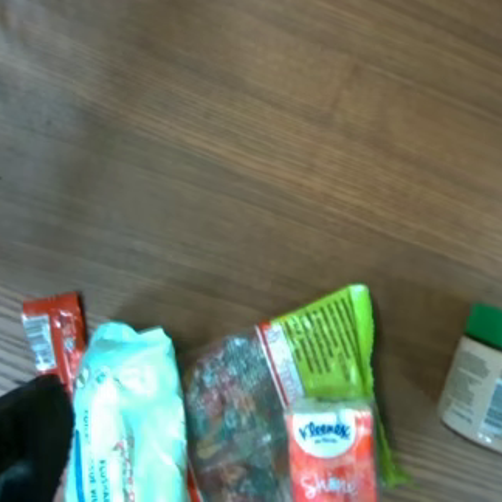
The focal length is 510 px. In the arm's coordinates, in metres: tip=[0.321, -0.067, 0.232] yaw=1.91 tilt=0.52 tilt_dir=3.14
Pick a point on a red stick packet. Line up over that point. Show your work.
Red stick packet: pixel (53, 323)
Where the gripper would land: (250, 285)
Error right in the image ≈ -0.122 m
Error up in the image ≈ -0.023 m
Image right, in the arm's axes = (cos(yaw), sin(yaw)) = (cos(1.91), sin(1.91)) = (-0.333, 0.943)
Image up, in the arm's axes = (-sin(yaw), cos(yaw)) = (-0.943, -0.333)
Move = error right × image right + error up × image up = -0.122 × (-0.333, 0.943) + (-0.023) × (-0.943, -0.333) = (0.062, -0.107) m
Goal = tip + move = (0.321, -0.067) + (0.062, -0.107) = (0.383, -0.174) m
Length of the move = √(0.062² + (-0.107)²) = 0.124 m
Already lined up (within 0.02 m)? 0.124 ≥ 0.02, so no
